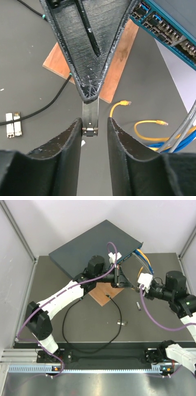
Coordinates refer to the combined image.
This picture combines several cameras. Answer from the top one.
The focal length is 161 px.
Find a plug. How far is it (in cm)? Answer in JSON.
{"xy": [90, 116], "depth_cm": 13.5}
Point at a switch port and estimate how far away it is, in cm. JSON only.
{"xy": [171, 33], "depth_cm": 23.1}
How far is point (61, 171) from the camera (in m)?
0.061
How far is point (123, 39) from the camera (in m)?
0.566
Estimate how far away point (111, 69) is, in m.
0.513
